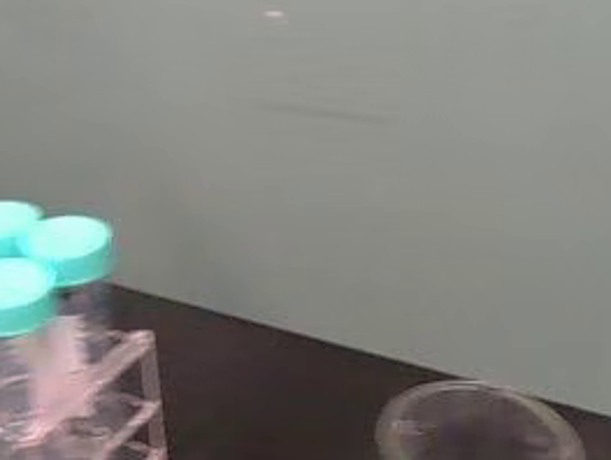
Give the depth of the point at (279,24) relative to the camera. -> around 33.2 inches
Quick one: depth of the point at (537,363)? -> around 35.8 inches
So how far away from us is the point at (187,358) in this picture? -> around 19.3 inches
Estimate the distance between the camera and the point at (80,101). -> around 38.5 inches
